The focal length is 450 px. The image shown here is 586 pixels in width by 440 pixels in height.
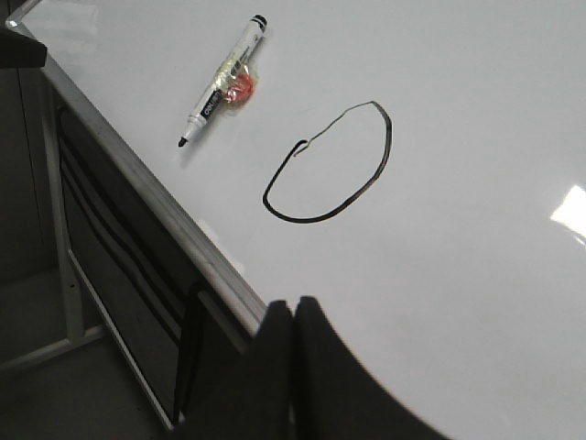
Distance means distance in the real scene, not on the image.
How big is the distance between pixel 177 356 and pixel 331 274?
336 mm

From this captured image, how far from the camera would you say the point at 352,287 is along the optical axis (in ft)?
0.946

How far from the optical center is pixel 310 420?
2.76 inches

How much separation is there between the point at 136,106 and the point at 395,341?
32.1 centimetres

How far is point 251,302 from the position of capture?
1.002 ft

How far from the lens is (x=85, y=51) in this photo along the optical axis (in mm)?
496

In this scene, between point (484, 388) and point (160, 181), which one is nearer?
point (484, 388)

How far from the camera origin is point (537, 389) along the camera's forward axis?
0.234 metres

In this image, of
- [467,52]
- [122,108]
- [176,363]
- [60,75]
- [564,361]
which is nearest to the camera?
[564,361]

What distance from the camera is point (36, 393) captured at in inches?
43.47

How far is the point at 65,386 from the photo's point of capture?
44.07 inches

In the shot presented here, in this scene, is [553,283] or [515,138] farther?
[515,138]

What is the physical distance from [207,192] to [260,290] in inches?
3.84

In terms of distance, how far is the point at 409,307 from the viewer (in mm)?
271

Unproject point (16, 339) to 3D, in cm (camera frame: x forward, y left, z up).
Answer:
(120.2, 74.6, -34.3)

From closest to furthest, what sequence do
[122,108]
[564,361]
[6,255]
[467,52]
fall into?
[564,361] → [467,52] → [122,108] → [6,255]

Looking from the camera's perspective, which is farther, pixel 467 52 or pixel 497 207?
pixel 467 52

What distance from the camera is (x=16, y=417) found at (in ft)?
3.485

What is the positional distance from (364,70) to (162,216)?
0.197 meters

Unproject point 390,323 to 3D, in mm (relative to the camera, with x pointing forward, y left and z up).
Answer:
(272, -57, -68)

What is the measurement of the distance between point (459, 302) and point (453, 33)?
0.654 feet

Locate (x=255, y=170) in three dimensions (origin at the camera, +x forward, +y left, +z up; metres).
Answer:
(0.352, 0.033, 0.032)

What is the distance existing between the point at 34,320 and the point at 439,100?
4.269ft
